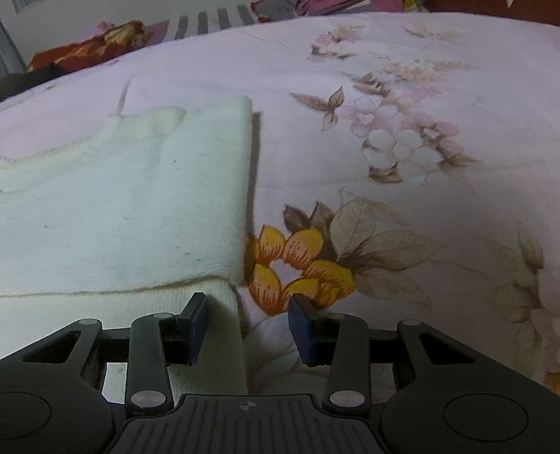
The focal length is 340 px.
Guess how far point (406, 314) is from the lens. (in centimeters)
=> 15.3 cm
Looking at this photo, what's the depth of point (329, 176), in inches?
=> 8.6 in
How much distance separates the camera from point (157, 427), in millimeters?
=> 48 mm
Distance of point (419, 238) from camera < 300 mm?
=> Yes
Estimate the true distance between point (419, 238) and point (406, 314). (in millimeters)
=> 49 mm
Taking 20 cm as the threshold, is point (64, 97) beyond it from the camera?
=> Yes
